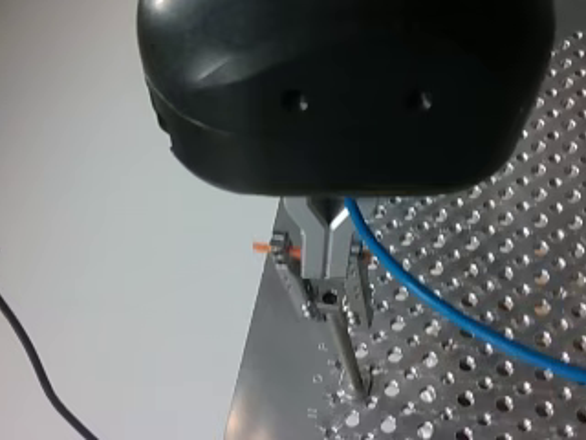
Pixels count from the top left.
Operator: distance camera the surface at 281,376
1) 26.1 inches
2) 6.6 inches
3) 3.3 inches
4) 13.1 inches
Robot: 4)
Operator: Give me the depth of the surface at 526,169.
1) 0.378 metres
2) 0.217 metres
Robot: 1)
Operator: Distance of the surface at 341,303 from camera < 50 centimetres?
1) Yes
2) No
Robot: 1)
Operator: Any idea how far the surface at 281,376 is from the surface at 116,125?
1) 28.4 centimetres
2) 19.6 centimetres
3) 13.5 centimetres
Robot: 1)
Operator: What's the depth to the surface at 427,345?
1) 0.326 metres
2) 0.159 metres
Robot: 1)
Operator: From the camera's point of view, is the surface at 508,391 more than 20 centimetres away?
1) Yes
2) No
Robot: 1)
